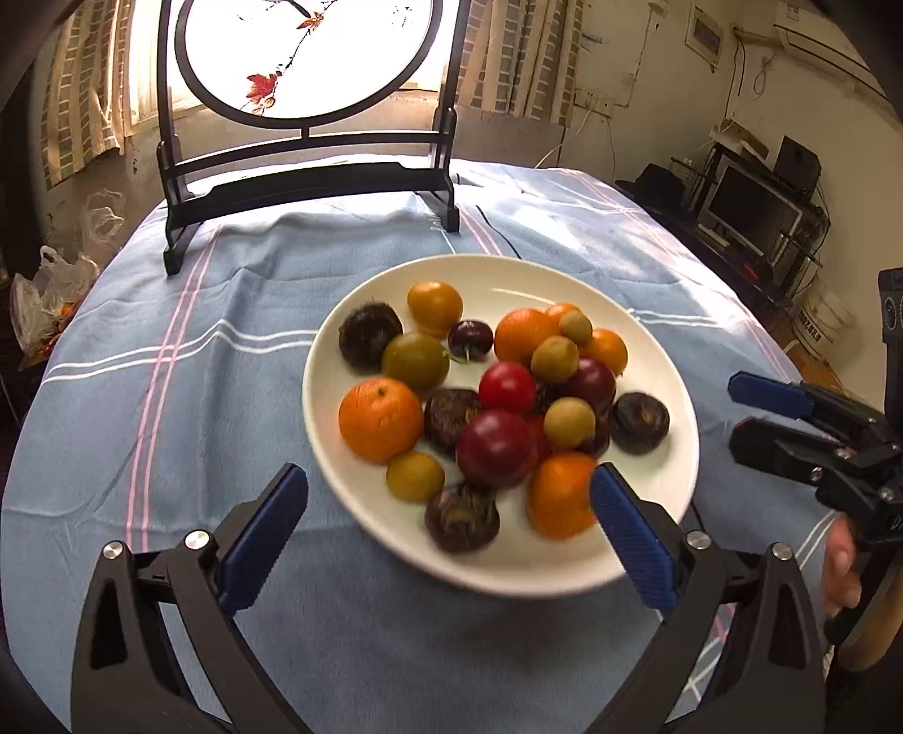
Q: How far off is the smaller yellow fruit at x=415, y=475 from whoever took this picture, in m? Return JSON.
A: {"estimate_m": 0.16}
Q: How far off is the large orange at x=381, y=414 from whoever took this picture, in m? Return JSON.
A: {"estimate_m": 0.16}
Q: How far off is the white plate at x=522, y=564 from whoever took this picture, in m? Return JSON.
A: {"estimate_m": 0.15}
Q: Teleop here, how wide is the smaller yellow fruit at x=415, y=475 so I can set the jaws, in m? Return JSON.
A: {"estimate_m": 0.03}
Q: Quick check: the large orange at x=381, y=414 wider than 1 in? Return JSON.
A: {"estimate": true}
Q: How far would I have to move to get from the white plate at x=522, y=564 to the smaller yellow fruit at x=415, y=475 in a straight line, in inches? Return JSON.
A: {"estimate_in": 3}
